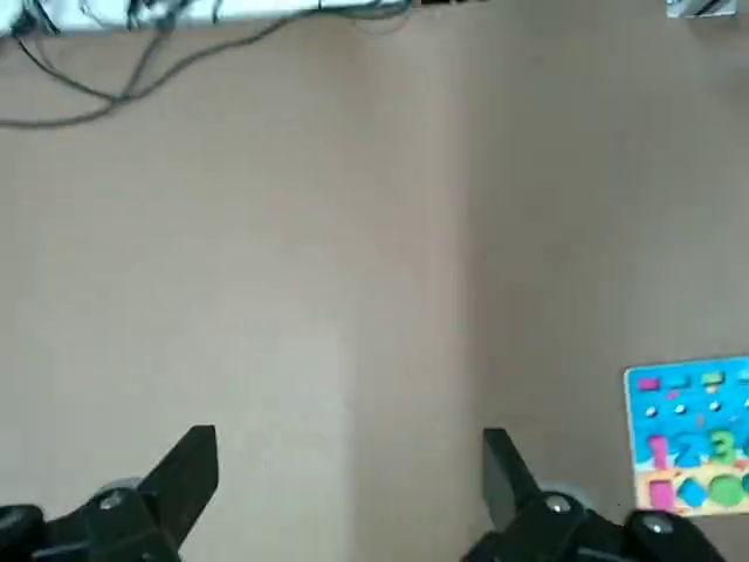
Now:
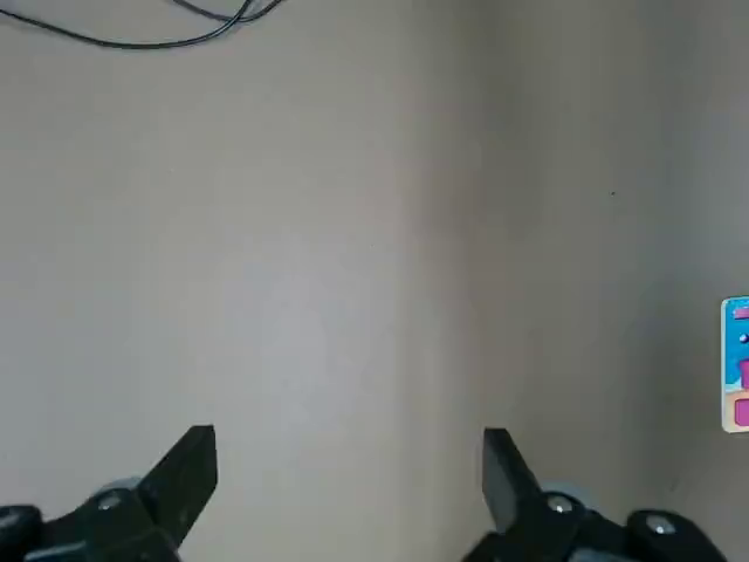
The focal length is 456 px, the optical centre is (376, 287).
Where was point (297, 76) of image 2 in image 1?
[182, 149]
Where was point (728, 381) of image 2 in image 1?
[639, 459]
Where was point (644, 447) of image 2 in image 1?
hidden
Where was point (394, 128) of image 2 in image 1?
[275, 196]
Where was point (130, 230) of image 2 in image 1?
[23, 296]
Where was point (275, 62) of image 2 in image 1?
[162, 137]
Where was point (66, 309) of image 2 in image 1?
out of view
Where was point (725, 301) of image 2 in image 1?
[627, 371]
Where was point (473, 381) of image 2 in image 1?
[361, 455]
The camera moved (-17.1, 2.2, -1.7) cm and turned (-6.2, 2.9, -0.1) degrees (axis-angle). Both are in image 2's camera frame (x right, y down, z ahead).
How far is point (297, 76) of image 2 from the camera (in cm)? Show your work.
In image 1: (182, 149)
Lens distortion: small
Corrected for the turn = (182, 149) rotated by (6.2, -2.9, 0.1) degrees = (146, 89)
Disparity in x = 146 - 297 = -151 px
Pixels from centre = 146 - 376 = -230 px
Depth = (focal length * move right - pixels from centre * move ahead) / disparity = (456 * (-17.1) - (-230) * (-1.7)) / (-151) = (-7797.6 - 391) / (-151) = -8188.6 / (-151) = 54.2 cm
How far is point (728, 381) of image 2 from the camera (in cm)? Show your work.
In image 1: (639, 459)
Lens distortion: small
Corrected for the turn = (639, 459) rotated by (6.2, -2.9, 0.1) degrees = (601, 401)
Disparity in x = 601 - 728 = -127 px
Pixels from centre = 601 - 376 = 225 px
Depth = (focal length * move right - pixels from centre * move ahead) / disparity = (456 * (-17.1) - 225 * (-1.7)) / (-127) = (-7797.6 - (-382.5)) / (-127) = -7415.1 / (-127) = 58.4 cm
